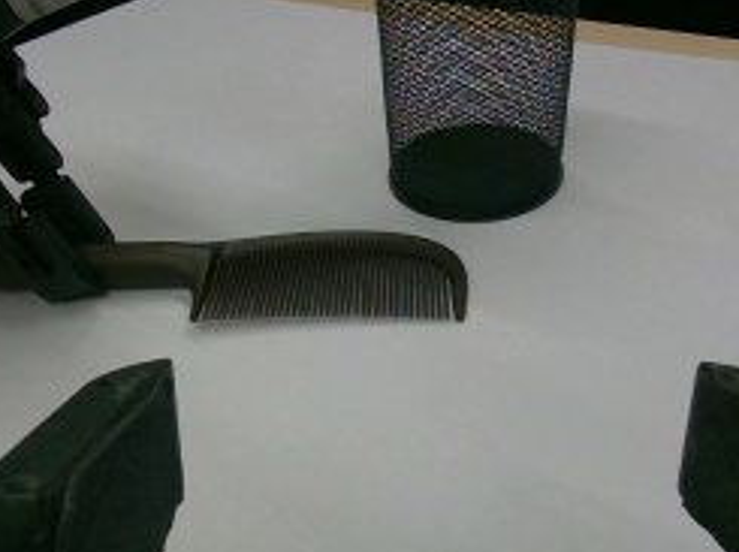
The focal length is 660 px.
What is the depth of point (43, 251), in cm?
25.7
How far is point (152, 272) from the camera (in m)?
0.273
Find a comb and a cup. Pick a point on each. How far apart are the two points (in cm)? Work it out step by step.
Comb: pixel (333, 272), depth ~ 27.1 cm
Cup: pixel (478, 46), depth ~ 23.8 cm
Offset across the image ~ 9.6 cm
Depth offset = 27.1 - 23.8 = 3.3 cm
Distance = sqrt(offset across the image**2 + depth offset**2) = sqrt(9.6**2 + 3.3**2) = 10.2 cm
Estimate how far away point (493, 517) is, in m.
0.190
